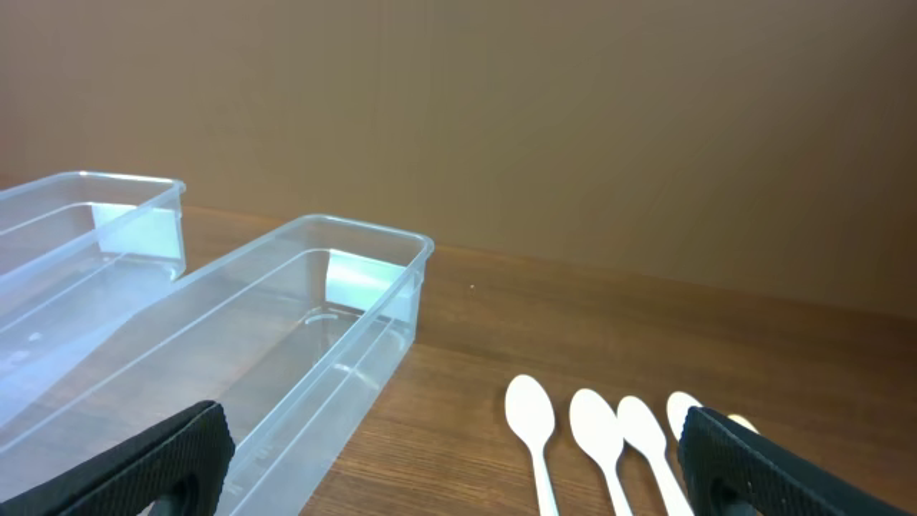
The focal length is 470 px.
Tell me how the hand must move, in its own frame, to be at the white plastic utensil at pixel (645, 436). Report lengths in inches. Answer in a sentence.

Go 5.5 inches to the right, 7.6 inches down and 7.3 inches forward.

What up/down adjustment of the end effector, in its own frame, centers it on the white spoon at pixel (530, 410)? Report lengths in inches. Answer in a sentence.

The TCP, moving up or down in the gripper frame to center on the white spoon at pixel (530, 410), needs to go 7.3 inches down.

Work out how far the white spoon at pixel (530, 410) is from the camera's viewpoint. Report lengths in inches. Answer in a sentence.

That's 14.1 inches.

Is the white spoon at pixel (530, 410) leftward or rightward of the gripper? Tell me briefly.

Easy: right.

